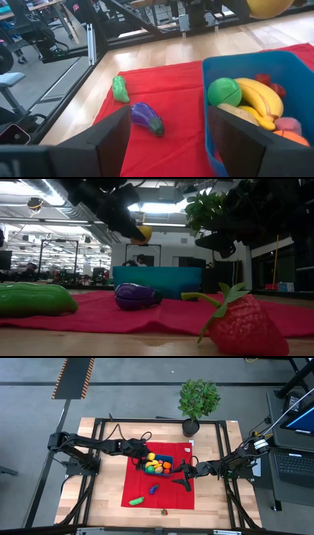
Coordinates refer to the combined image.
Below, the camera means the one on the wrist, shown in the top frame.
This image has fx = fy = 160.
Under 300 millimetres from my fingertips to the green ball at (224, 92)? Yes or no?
Yes
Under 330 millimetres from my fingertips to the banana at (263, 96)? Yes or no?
Yes
